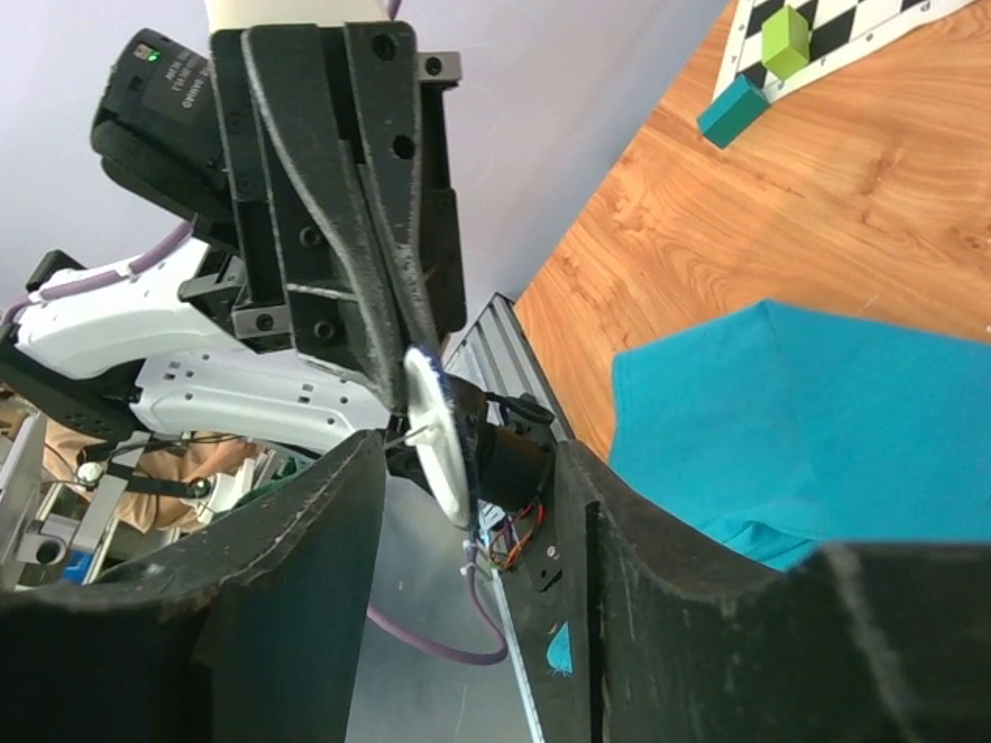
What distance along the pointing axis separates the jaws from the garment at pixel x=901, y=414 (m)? roughly 0.098 metres
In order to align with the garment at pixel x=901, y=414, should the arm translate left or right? right
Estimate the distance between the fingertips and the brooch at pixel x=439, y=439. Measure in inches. roughly 0.3 inches
